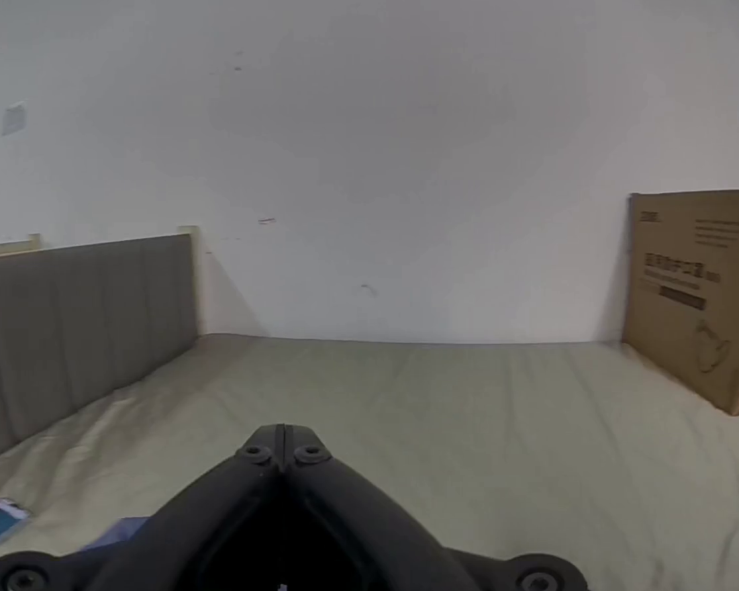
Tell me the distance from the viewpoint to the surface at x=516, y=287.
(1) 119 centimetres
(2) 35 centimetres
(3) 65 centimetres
(1) 119 centimetres
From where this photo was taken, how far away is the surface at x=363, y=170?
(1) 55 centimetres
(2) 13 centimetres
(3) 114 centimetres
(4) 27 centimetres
(3) 114 centimetres
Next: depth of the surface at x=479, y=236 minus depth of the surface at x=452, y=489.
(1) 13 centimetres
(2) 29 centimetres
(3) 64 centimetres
(3) 64 centimetres
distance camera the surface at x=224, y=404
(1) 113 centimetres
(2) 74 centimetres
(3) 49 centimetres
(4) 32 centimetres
(2) 74 centimetres
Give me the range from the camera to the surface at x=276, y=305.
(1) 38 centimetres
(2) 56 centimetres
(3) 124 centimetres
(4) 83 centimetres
(3) 124 centimetres
